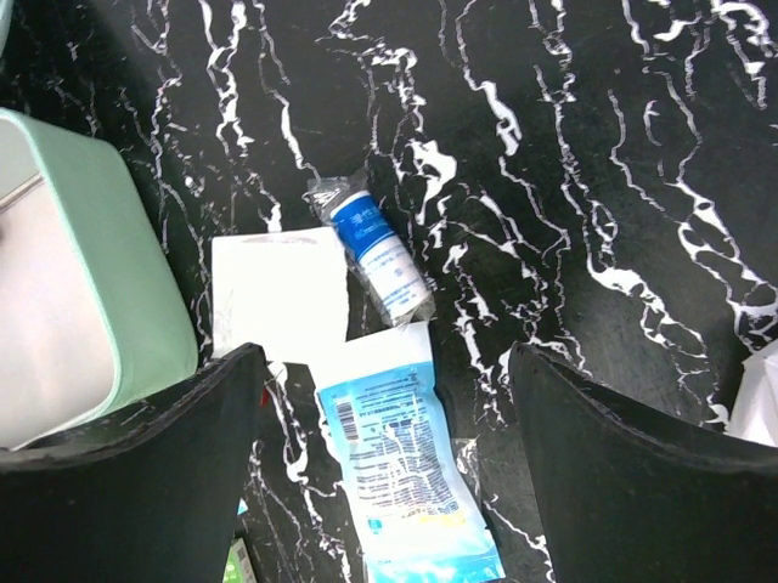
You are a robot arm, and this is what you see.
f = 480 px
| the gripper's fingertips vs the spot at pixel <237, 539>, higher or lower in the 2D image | higher |
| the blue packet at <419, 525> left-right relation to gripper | right |
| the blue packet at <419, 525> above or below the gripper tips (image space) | below |
